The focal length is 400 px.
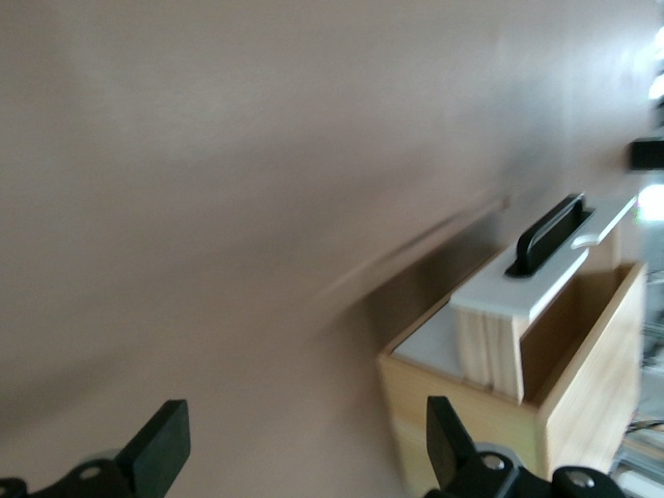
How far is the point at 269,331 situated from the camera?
1.295 ft

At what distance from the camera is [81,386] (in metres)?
0.289

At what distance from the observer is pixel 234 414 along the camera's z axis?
0.381m

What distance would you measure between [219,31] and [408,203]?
29.2 centimetres

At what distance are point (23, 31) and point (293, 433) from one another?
0.406 m

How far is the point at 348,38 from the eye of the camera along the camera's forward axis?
0.410 m

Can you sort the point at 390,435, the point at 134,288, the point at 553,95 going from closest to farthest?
1. the point at 134,288
2. the point at 390,435
3. the point at 553,95

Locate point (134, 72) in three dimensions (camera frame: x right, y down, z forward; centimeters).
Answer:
(-14.3, -12.9, 28.3)

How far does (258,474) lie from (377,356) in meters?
0.192

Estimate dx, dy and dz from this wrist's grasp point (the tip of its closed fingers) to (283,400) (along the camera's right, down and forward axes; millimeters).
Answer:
(-44, 92, 255)

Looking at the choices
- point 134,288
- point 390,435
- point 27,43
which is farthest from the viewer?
point 390,435

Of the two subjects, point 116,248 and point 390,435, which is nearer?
point 116,248

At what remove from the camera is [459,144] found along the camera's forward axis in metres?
0.572

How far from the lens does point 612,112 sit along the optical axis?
103.0cm

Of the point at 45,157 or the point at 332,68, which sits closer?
the point at 45,157

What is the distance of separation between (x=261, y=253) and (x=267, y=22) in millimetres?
204

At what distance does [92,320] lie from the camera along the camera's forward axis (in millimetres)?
288

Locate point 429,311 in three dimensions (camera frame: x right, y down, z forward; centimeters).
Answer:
(13.4, 8.3, 57.6)

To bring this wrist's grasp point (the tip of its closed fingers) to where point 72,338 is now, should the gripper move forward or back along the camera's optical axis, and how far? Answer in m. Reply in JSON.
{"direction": "forward", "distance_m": 0.116}

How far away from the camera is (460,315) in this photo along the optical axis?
0.394 metres

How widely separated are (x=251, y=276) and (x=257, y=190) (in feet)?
0.260

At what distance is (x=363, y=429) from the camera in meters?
0.515

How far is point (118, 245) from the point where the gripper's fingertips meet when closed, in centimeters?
20.8

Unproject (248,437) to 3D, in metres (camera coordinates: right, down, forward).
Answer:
(-0.086, 0.181, 0.395)

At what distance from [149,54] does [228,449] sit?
0.346m

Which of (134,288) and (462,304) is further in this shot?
(462,304)

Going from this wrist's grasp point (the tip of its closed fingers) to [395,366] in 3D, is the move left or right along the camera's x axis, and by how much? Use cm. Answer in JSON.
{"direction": "right", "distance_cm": 8.4}
